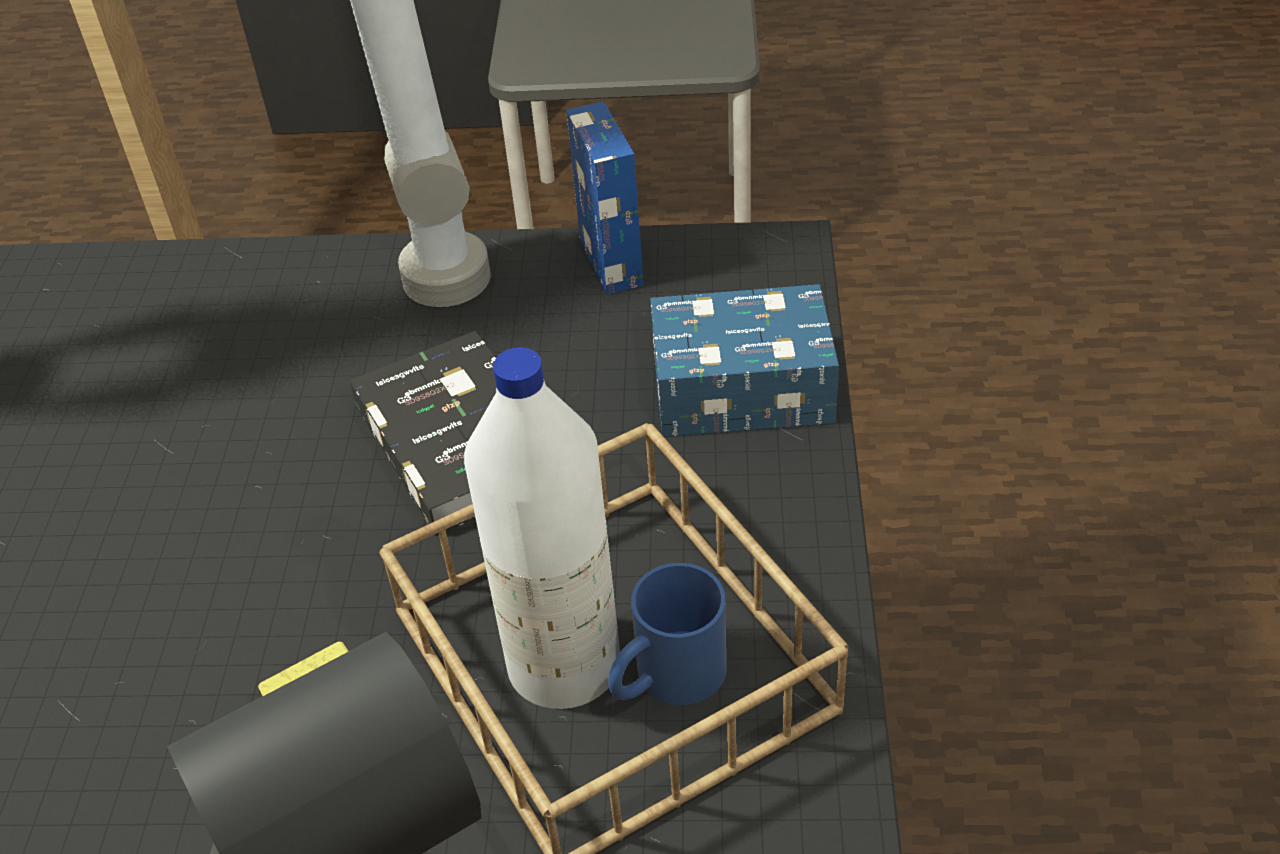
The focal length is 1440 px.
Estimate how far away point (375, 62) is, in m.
1.244
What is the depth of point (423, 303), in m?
1.415
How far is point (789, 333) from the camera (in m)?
1.257
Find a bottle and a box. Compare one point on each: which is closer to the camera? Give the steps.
Bottle: at (543, 537), depth ≈ 94.0 cm
Box: at (744, 360), depth ≈ 123.5 cm
Depths: 94.0 < 123.5
Closer: bottle
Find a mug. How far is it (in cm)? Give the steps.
Location: (675, 656)
Edge pixels: (664, 701), (677, 563)
Apparent span = √((677 - 664)² + (701 - 563)²) = 139 px
True span ≈ 10.3 cm
Depth = focal length · true span / apparent span = 1440 · 10.3 / 139 = 106.7 cm
